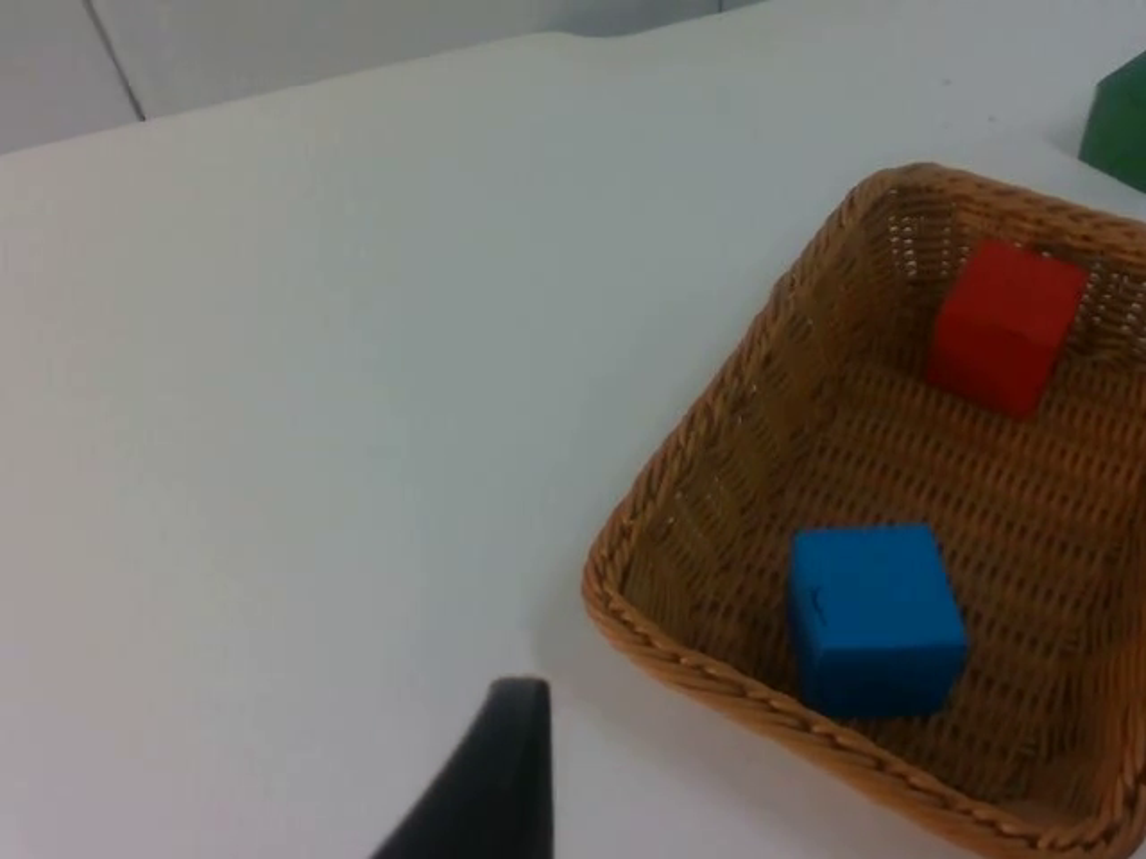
**For a two-finger grasp, how wide is the red cube at pixel <1005, 321>?
a: 5 cm
b: 3 cm**
a

**Straight-line distance, the basket at pixel <817, 428> to the blue cube at pixel <872, 612>?
a: 14 cm
b: 23 cm**
a

**Where along the depth axis is the red cube at pixel <1005, 321>, counting from the camera?
a: 27 cm
b: 78 cm
c: 132 cm
d: 46 cm**
d

